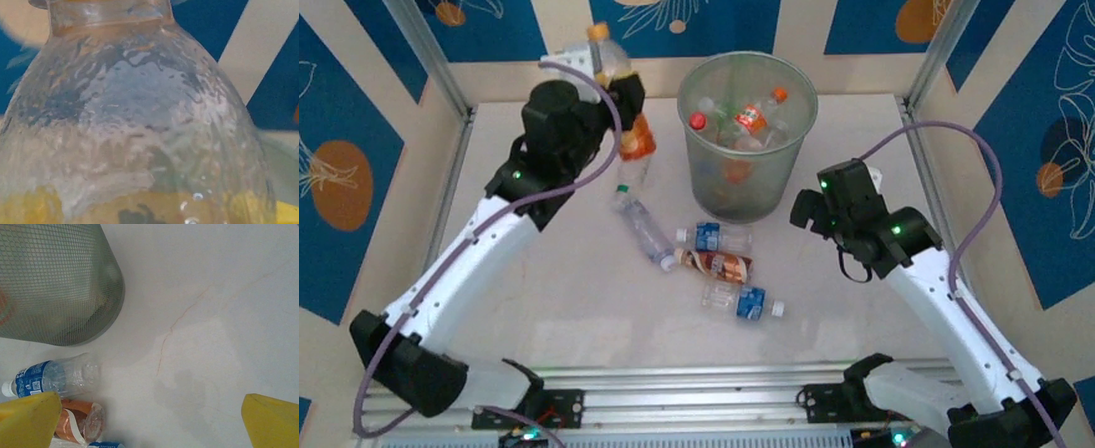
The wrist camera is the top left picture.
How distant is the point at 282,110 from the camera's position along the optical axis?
715mm

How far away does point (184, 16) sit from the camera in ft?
1.567

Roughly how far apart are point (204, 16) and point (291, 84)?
0.975ft

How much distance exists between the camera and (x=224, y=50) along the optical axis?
21.54 inches

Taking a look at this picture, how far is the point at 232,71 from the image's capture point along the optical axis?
0.588 m

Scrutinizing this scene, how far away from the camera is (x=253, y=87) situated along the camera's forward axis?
635mm

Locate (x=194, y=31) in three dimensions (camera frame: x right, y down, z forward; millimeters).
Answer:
(76, -136, 503)

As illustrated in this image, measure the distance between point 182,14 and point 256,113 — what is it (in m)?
0.330

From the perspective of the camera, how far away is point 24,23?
0.408 meters

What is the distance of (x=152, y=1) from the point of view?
0.071 m

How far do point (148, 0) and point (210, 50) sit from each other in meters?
0.486

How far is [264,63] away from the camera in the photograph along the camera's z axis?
1.968ft

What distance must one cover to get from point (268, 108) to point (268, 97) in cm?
3.7

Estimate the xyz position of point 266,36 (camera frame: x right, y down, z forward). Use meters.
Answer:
(0.217, -0.141, 0.557)

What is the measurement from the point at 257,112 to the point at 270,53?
156 mm

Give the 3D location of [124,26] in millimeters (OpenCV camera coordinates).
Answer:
(-6, -21, 71)

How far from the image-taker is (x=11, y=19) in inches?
15.68
